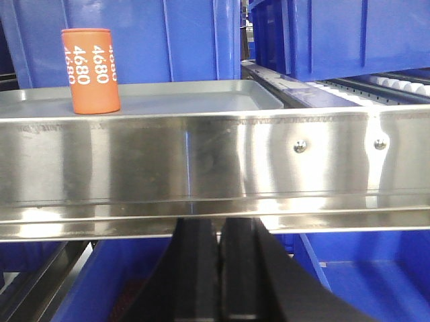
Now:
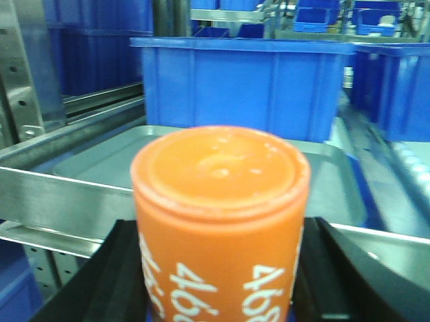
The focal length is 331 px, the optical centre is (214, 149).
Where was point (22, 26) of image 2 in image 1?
out of view
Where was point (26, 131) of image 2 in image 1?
out of view
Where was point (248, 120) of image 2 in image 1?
[147, 69]
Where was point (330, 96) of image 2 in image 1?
[232, 28]
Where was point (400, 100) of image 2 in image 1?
[302, 38]
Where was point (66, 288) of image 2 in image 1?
on the gripper
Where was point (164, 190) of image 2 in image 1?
moved
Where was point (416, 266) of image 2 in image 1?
[348, 144]
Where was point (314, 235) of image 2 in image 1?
on the gripper
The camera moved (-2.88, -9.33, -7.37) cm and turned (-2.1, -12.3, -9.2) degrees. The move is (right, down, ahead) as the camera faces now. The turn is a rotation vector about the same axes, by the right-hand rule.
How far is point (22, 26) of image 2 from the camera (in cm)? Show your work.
In image 1: out of view, so can't triangulate
Depth by eye ~ 44.4 cm
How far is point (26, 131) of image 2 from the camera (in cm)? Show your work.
In image 1: out of view, so can't triangulate
Depth by eye ~ 50.0 cm
